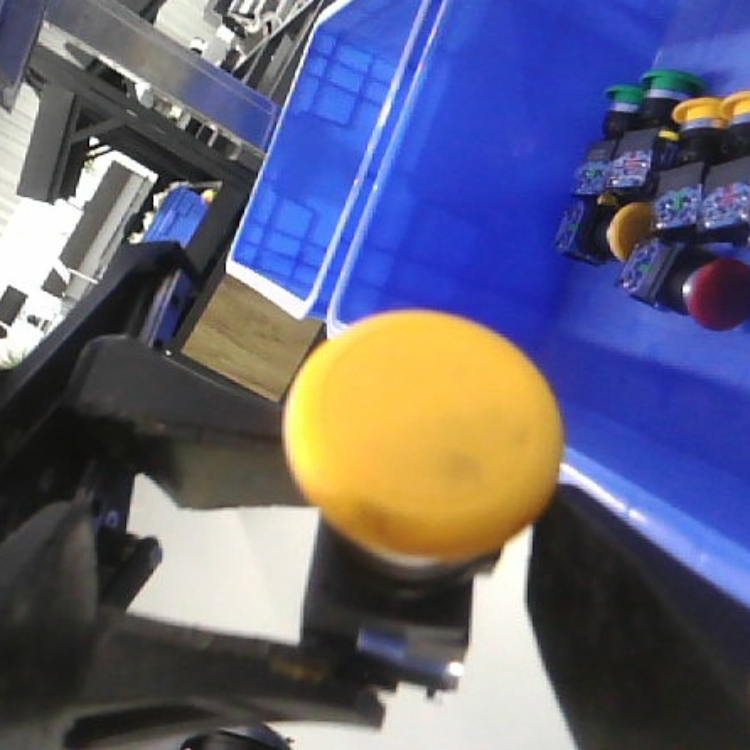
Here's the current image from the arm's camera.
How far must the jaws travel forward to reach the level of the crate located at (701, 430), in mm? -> Roughly 291 mm
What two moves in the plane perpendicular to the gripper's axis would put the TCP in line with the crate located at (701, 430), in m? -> Right by 0.213 m and down by 0.134 m
